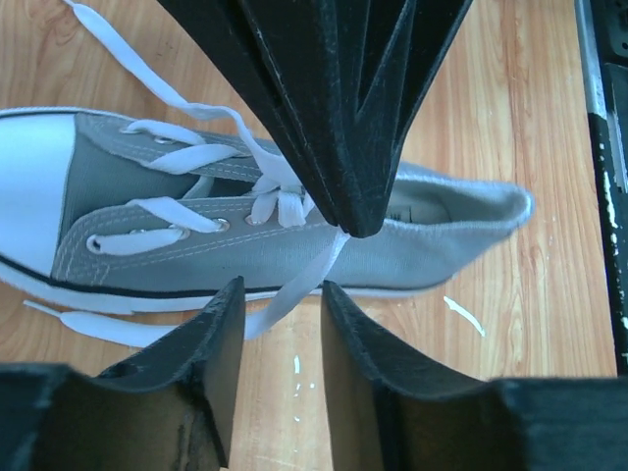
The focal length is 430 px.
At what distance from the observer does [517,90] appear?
1.036ft

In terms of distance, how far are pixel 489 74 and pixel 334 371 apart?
0.28m

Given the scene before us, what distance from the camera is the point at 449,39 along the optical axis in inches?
4.17

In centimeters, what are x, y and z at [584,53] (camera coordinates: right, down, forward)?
(21.4, -14.4, 34.9)

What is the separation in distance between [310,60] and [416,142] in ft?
0.70

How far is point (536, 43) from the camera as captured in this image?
1.096ft

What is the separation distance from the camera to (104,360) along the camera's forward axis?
19.3 centimetres

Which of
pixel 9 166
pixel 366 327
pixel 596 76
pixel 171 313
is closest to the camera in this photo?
pixel 366 327

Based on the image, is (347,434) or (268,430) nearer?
(347,434)

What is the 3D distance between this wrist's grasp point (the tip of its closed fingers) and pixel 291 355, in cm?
8.4

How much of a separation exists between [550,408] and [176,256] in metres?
0.17

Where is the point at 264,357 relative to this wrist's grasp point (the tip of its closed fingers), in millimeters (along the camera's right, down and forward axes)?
(-15, 44, 67)

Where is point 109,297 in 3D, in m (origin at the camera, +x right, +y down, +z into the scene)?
(-0.090, 0.027, 0.181)

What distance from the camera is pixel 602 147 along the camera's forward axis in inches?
12.92

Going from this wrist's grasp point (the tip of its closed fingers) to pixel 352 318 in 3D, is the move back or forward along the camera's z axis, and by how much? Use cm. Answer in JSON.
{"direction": "back", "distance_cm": 4.0}

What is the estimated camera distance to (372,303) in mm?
241

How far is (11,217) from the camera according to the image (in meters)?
0.17

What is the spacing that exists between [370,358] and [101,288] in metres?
0.14

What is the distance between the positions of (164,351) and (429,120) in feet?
0.82

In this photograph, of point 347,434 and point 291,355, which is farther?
point 291,355

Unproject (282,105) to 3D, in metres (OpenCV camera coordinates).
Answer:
(-0.007, -0.028, 0.091)

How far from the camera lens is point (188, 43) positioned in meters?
0.25

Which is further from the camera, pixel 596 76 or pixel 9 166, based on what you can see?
pixel 596 76

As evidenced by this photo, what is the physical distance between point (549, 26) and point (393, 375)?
37.0 cm

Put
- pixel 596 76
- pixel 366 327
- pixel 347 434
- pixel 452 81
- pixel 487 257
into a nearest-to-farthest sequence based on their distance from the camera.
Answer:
pixel 347 434
pixel 366 327
pixel 487 257
pixel 452 81
pixel 596 76

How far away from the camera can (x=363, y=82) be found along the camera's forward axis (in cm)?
9.2

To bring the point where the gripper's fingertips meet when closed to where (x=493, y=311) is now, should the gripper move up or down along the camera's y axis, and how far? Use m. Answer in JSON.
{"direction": "down", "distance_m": 0.027}
